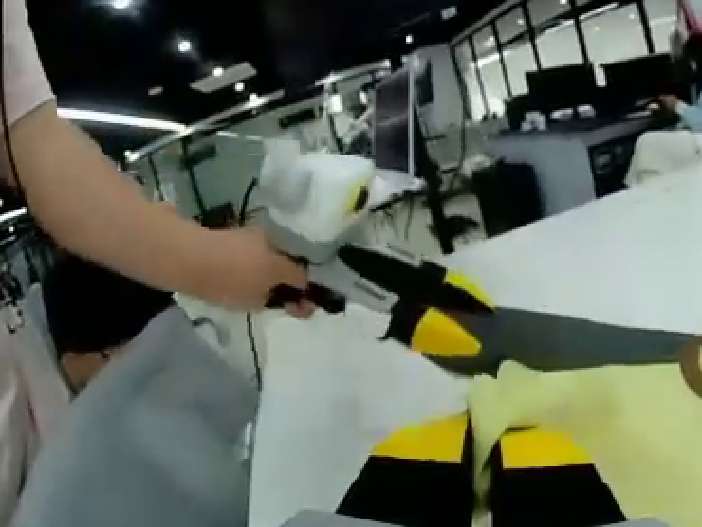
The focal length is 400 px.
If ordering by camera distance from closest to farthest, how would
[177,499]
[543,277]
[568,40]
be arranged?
[177,499] < [543,277] < [568,40]

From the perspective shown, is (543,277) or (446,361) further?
(543,277)

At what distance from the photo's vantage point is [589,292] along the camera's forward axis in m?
0.437

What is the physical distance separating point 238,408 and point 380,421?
0.197 meters

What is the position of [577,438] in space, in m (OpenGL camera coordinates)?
(0.164, -0.141, -0.254)

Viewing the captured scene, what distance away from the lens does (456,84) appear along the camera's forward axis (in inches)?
219.34

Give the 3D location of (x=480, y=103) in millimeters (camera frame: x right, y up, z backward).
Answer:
(1875, 2441, -5515)

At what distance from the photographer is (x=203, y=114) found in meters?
5.520

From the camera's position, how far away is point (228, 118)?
562.8cm

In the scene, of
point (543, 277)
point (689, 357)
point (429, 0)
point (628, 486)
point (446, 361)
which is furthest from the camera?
point (429, 0)

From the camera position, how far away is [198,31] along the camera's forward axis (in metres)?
3.753

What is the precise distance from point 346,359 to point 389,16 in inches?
24.61

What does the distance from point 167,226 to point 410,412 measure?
0.915 ft

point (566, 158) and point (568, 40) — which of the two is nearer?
point (566, 158)

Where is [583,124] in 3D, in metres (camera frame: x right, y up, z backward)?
(1.425, 0.890, -2.115)

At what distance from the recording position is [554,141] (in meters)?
2.119

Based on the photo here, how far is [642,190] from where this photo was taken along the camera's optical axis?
27.04 inches

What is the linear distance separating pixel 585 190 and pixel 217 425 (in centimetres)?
226.2

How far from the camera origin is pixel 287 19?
0.901 meters

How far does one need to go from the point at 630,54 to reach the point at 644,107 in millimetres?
1499

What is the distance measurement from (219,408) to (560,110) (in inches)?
114.81

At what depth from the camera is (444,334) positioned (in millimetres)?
272
